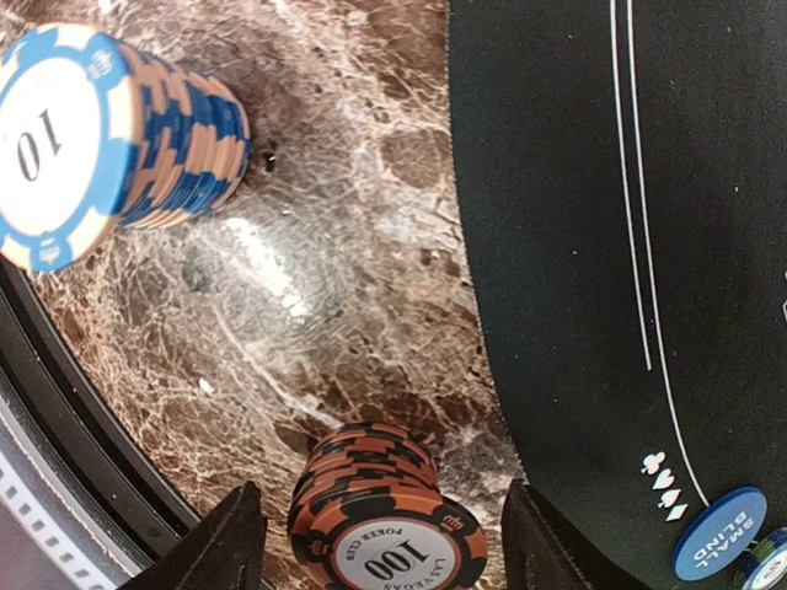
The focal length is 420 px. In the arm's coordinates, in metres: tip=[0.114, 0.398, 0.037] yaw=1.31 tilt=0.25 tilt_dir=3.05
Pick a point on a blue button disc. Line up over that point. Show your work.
Blue button disc: pixel (706, 540)
Going straight down, the gripper lands at: (383, 509)
Error right in the image ≈ 0.127 m
Error up in the image ≈ -0.048 m
Image right, in the arm's axes = (cos(yaw), sin(yaw)) = (cos(1.31), sin(1.31)) = (0.258, 0.966)
Image up, in the arm's axes = (-sin(yaw), cos(yaw)) = (-0.966, 0.258)
Move = error right · image right + error up · image up = 0.127 · (0.258, 0.966) + (-0.048) · (-0.966, 0.258) = (0.079, 0.110) m
New position = tip + move = (0.114, 0.398) + (0.079, 0.110) = (0.193, 0.508) m
Distance to move = √(0.079² + 0.110²) = 0.135 m
Lined up already (within 0.02 m)? 0.135 ≥ 0.02, so no
